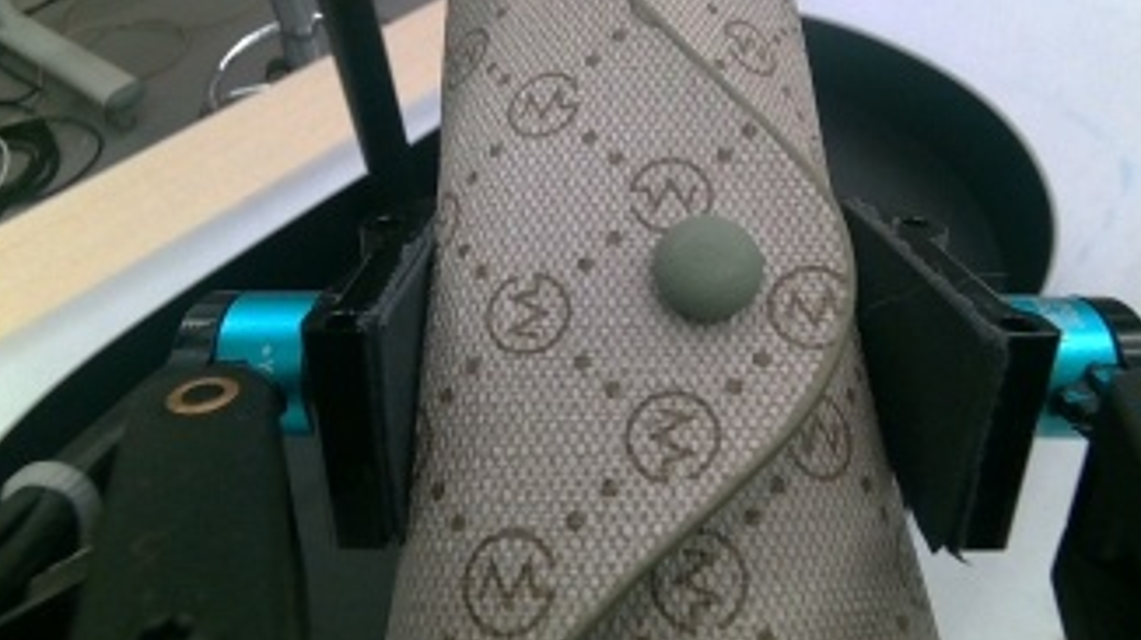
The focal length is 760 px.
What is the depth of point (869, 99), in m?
0.250
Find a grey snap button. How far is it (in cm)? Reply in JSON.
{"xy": [708, 257], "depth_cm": 8.1}
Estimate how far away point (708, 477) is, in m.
0.076
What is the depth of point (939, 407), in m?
0.080
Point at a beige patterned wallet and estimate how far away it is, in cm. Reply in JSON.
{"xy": [663, 529], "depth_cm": 7.4}
